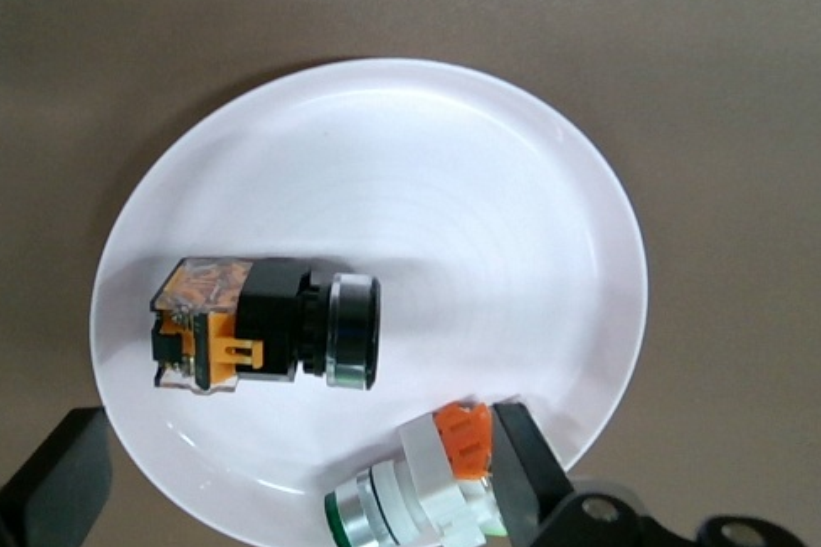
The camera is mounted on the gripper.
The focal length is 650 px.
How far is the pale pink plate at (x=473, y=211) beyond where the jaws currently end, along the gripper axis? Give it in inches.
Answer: about 2.5 in
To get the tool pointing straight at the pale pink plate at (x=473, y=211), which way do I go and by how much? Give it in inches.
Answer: right by 2.2 in and up by 1.7 in
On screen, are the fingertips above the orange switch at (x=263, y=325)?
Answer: no
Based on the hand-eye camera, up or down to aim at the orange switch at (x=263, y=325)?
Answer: up
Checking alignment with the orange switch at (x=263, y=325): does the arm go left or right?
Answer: left
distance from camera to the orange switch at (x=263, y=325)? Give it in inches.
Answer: about 7.4 in
